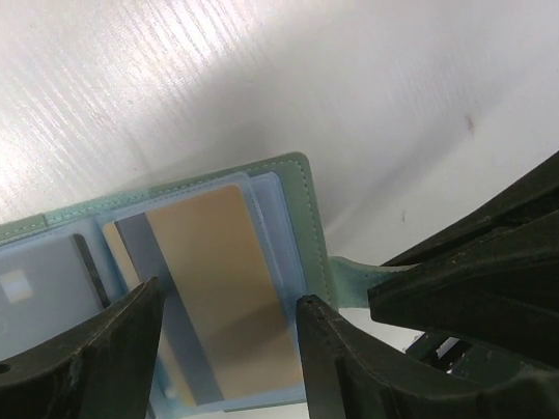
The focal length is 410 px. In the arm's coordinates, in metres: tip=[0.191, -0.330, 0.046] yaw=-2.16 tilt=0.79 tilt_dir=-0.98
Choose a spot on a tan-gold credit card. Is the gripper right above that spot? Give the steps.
Tan-gold credit card: at (227, 347)
Where the gripper would land: (224, 302)
Offset right in the image ≈ 0.001 m
Offset up in the image ≈ -0.020 m
Image right, in the arm's axes = (cos(yaw), sin(yaw)) = (cos(-2.16), sin(-2.16)) = (-0.556, -0.831)
Image up, in the arm's axes = (-sin(yaw), cos(yaw)) = (0.831, -0.556)
Move = offset right × image right + offset up × image up = 0.001 × (-0.556, -0.831) + (-0.020) × (0.831, -0.556) = (-0.017, 0.010) m
Goal = tip + move = (0.191, -0.330) + (-0.017, 0.010) = (0.174, -0.320) m
Length of the move = √((-0.017)² + 0.010²) = 0.01972 m
Lined up (within 0.02 m)? 0.01972 < 0.02, so yes
